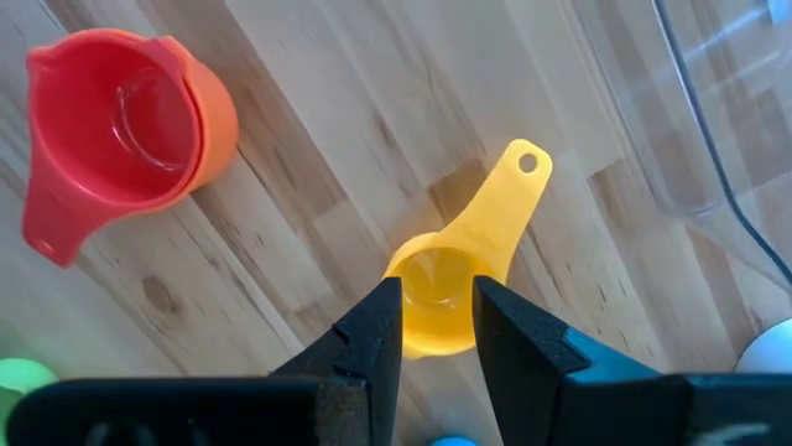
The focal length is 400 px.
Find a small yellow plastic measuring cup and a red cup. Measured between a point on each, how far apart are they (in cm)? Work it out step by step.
Small yellow plastic measuring cup: pixel (433, 259), depth ≈ 26.4 cm
Red cup: pixel (130, 107), depth ≈ 23.0 cm
Difference across the image ≈ 20.0 cm
Depth difference = 26.4 - 23.0 = 3.4 cm
Distance = √(difference across the image² + depth difference²) = √(20.0² + 3.4²) = 20.3 cm
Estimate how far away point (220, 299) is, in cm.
27.9
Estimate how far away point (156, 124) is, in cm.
23.6
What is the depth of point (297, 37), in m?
0.228
